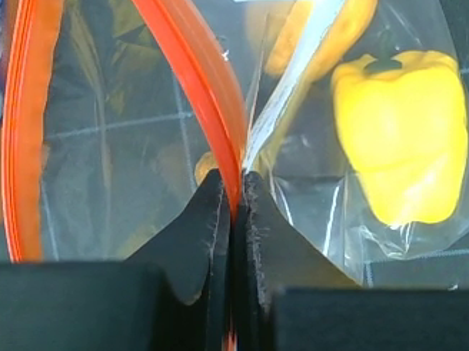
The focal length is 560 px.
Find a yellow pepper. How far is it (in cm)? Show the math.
Position in the image: (399, 110)
Edges: (341, 144), (467, 132)
Span in pixels = sqrt((467 - 341)**2 + (144 - 132)**2) = 127 px
Actual span ~ 6.2 cm
Depth = focal length * actual span / span in pixels = 560 * 6.2 / 127 = 27.3 cm
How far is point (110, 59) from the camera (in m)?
0.369
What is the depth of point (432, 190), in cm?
28.2
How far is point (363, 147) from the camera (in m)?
0.286
